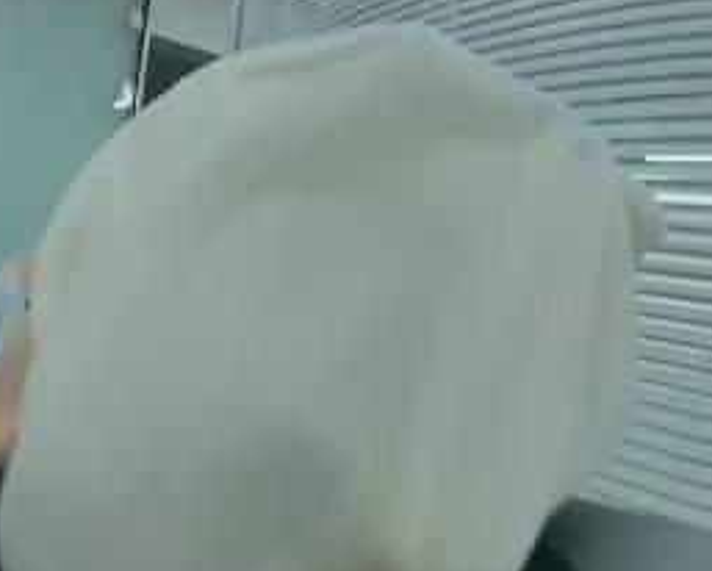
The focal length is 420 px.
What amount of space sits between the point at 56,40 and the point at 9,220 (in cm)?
79.4

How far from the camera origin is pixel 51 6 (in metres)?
1.19

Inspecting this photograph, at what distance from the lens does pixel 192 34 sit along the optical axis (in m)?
1.69

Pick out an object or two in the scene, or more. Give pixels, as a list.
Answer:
- garment (311, 425)

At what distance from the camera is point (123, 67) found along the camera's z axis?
1.47m

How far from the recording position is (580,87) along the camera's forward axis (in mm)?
483

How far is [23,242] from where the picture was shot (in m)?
1.29

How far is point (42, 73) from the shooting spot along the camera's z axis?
1227 mm

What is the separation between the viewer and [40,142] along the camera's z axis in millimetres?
1276

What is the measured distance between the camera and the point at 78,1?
1263 mm

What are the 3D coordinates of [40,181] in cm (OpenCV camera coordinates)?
(-123.0, -40.5, 130.4)

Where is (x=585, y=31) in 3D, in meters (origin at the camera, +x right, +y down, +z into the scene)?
(0.305, -0.301, 0.469)
